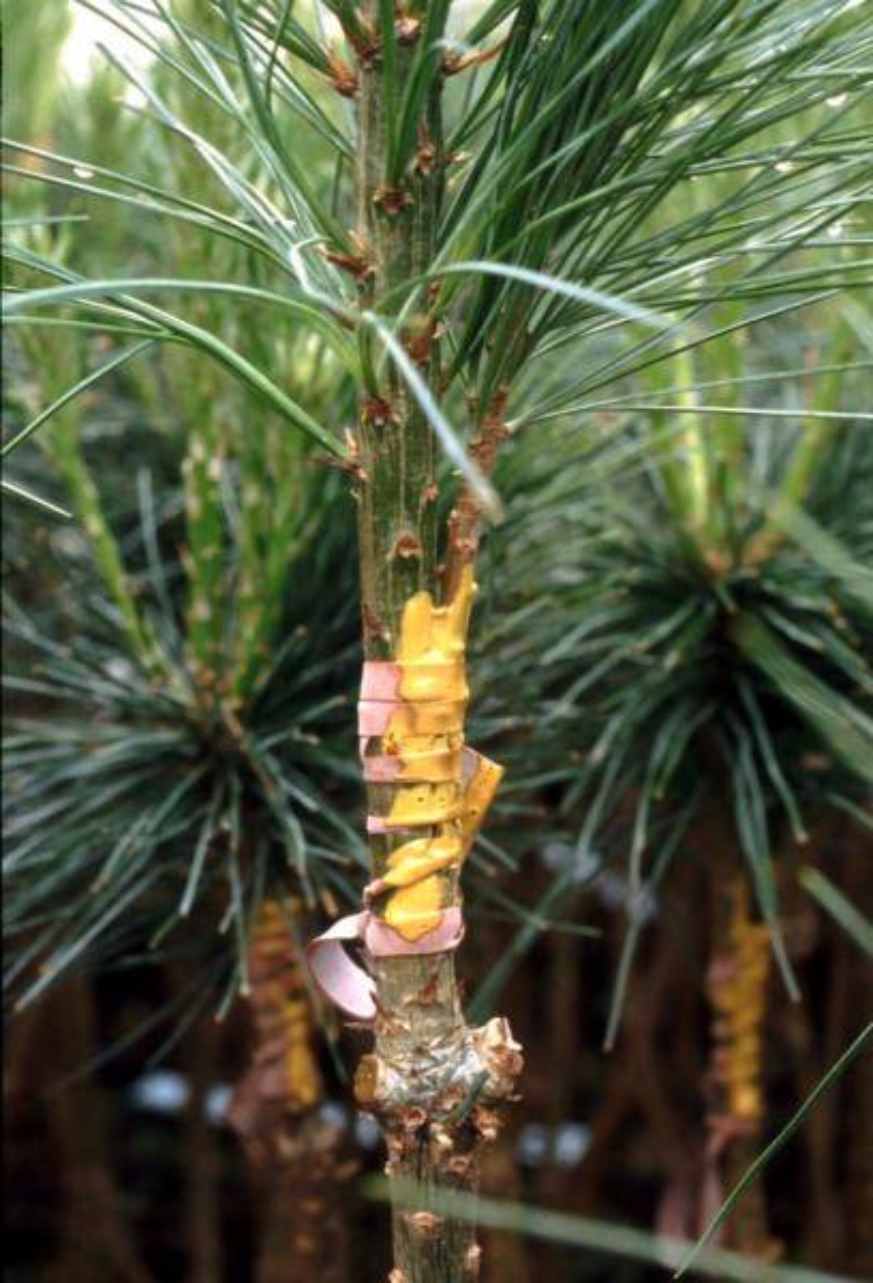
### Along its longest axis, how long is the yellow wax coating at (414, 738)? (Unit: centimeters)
6.0

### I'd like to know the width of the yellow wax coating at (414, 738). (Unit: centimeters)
1.2

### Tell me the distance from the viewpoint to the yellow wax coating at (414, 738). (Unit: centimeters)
41.5

